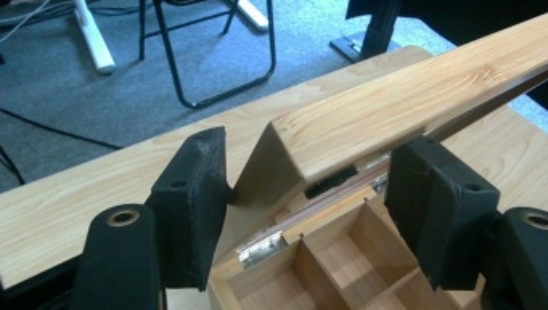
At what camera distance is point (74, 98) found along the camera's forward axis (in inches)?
50.45

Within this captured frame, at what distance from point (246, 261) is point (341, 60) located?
56.17 inches

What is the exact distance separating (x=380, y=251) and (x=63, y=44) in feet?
5.330

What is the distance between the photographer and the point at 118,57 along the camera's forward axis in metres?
1.446

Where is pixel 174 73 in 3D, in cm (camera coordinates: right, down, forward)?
(-33.4, -27.5, 116.4)

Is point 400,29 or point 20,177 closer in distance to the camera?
point 20,177

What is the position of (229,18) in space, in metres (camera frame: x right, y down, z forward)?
(-0.198, -0.603, 1.522)

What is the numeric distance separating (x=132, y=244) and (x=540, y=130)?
591 millimetres

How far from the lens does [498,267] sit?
0.068 m

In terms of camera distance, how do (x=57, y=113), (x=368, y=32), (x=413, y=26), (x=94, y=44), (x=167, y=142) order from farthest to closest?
(x=413, y=26), (x=368, y=32), (x=94, y=44), (x=57, y=113), (x=167, y=142)

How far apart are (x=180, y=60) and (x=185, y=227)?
149.1cm

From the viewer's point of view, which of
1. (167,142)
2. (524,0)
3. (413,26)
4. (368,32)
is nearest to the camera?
(167,142)

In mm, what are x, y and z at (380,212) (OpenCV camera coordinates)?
(97, 53, 320)

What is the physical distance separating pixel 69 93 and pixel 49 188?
3.575 feet

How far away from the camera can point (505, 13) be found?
1.116m

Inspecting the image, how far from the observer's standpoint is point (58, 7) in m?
1.607

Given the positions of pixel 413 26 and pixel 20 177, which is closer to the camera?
pixel 20 177

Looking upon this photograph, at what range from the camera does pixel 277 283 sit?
1.060ft

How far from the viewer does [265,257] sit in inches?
10.65

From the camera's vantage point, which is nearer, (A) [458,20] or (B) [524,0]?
(B) [524,0]

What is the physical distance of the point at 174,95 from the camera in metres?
1.327

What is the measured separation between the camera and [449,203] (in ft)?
0.240

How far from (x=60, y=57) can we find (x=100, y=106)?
36.8 centimetres
